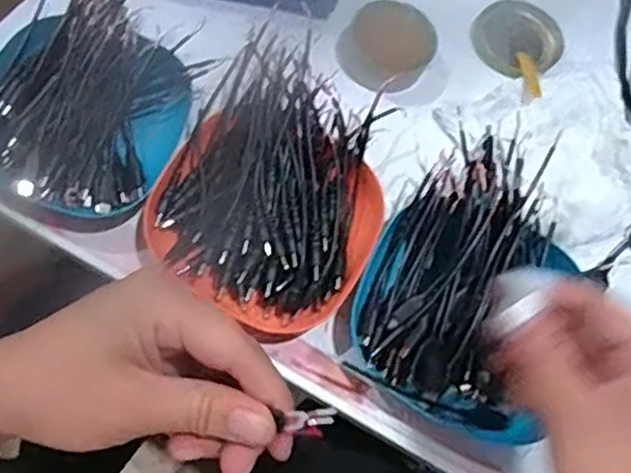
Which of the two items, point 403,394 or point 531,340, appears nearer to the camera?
point 531,340

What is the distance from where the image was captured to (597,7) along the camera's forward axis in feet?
1.928

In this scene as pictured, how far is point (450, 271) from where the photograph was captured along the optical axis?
0.441m

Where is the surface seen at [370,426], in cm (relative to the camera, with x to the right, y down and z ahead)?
(3.1, 11.6, 43.3)

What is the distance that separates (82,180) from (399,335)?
0.726 ft

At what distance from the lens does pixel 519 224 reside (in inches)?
17.61

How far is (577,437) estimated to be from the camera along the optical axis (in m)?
0.320

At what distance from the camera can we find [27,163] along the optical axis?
0.409 meters

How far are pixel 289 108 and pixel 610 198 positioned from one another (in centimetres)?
23.9

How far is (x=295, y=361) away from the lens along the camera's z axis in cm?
43.0

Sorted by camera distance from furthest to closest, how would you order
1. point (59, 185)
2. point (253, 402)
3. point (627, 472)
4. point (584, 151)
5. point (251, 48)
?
point (584, 151)
point (251, 48)
point (59, 185)
point (627, 472)
point (253, 402)

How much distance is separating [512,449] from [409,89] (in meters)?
0.255

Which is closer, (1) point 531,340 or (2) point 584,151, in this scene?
(1) point 531,340

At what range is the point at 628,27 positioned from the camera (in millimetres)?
580

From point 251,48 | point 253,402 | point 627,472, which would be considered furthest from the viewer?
point 251,48

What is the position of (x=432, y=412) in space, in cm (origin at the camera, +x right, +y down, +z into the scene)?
(6.6, 10.4, 42.7)

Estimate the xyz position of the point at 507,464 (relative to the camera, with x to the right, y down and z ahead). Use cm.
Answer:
(11.1, 13.5, 43.7)

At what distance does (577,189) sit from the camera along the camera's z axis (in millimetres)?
509

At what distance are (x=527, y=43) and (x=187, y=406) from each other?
0.419m

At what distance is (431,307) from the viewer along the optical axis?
0.435 metres

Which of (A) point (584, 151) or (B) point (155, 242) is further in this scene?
(A) point (584, 151)

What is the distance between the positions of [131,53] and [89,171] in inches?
3.53

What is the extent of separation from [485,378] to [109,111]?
11.63 inches
